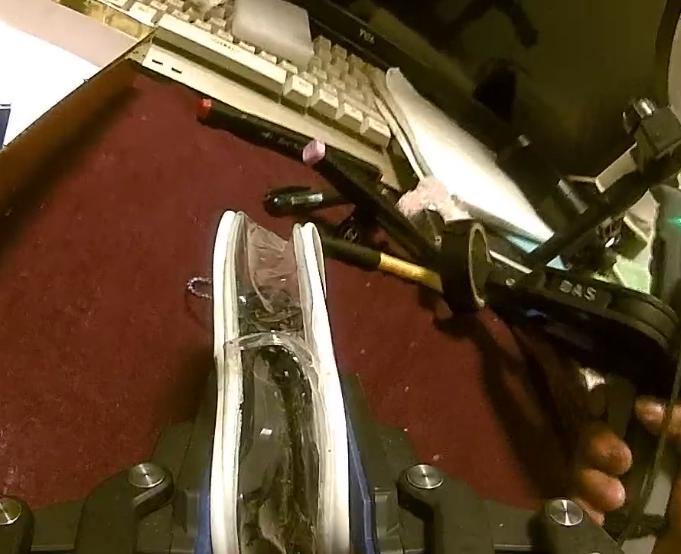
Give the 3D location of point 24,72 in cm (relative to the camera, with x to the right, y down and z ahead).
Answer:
(-17.0, -11.4, 19.7)

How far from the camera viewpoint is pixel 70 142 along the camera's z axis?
0.188 m

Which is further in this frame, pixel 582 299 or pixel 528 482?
pixel 528 482

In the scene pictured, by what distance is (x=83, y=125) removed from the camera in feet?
0.650

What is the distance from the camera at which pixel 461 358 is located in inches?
10.69

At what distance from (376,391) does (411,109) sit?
27.6cm

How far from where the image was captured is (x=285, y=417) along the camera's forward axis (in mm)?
95

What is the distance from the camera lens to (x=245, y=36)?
0.319 metres

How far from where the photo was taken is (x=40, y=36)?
0.723 ft

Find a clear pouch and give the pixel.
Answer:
(272, 313)

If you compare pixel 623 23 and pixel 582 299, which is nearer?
pixel 582 299

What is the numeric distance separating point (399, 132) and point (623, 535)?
328 millimetres

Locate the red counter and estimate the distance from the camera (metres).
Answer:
(20, 351), 0.119 metres

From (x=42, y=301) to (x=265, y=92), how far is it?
242mm

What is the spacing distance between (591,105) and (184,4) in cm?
45.6

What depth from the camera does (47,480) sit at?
0.101m

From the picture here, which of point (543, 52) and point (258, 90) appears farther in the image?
point (543, 52)

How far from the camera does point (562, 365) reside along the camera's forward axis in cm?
35.4

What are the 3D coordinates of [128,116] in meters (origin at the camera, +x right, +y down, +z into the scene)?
(-0.115, -0.089, 0.230)
